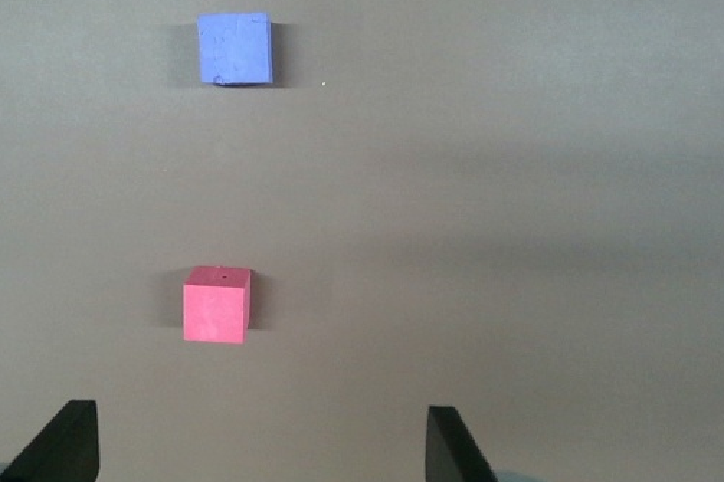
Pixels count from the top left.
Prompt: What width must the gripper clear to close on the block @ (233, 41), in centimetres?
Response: Somewhere near 6.4 cm.

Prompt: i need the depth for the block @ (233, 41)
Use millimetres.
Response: Somewhere near 490 mm.

